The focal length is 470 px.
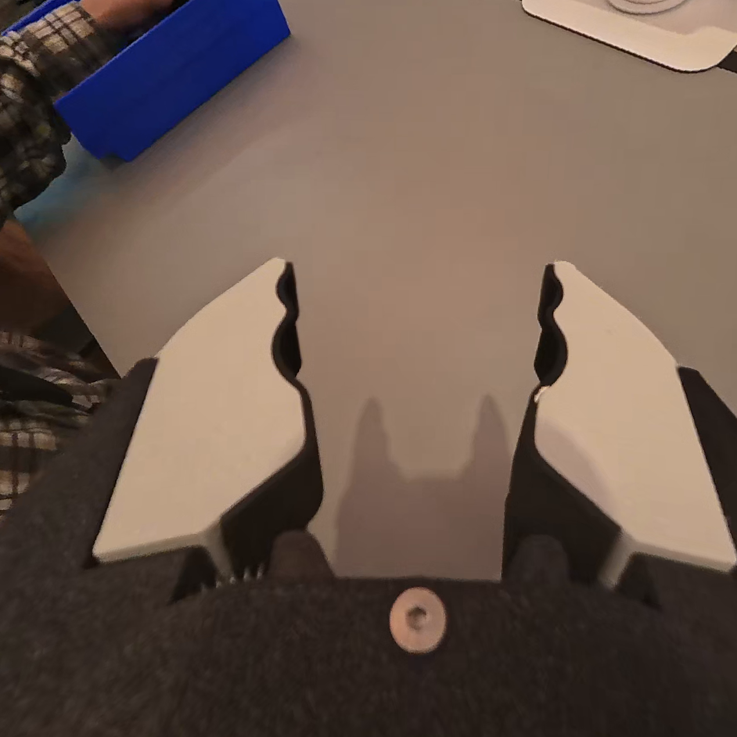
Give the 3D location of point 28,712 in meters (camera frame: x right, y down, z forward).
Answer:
(-0.032, 0.032, 0.055)

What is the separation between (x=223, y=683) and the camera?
2.03 inches

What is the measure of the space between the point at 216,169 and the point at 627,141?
430mm

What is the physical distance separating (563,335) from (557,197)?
0.34m

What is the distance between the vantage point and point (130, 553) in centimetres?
6.7

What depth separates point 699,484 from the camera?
66 millimetres

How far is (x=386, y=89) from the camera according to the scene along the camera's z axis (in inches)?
18.76

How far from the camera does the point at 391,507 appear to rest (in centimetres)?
35.0

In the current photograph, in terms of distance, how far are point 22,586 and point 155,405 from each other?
0.094ft

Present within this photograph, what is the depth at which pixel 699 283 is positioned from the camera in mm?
314

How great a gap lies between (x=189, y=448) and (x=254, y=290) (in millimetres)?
45

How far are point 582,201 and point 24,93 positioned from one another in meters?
0.56

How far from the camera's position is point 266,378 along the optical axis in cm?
8.9

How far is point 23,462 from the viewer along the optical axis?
0.40 m

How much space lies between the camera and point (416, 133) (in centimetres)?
44.4

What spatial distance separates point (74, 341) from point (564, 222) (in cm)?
54.9

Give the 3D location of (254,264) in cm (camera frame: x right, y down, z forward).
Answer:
(-10.8, -10.7, 46.1)

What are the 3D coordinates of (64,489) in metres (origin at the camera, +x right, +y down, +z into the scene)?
(-0.041, 0.015, 0.074)
